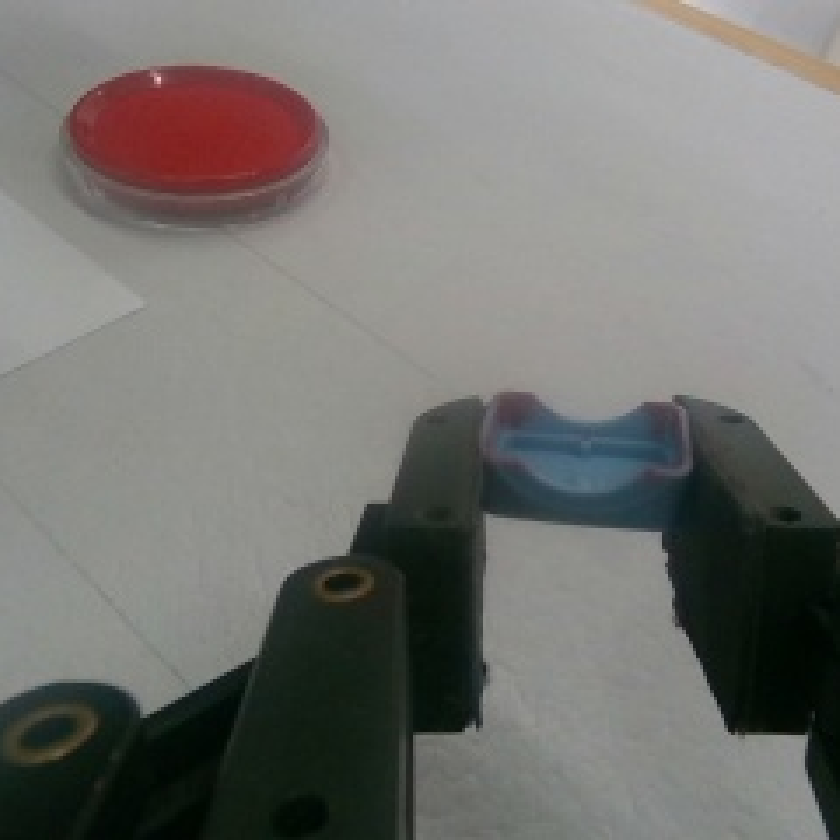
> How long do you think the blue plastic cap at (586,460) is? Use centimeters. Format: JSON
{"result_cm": 2.3}
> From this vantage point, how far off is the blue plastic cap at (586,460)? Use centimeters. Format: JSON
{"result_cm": 8.1}
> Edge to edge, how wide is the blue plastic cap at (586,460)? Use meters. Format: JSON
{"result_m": 0.011}
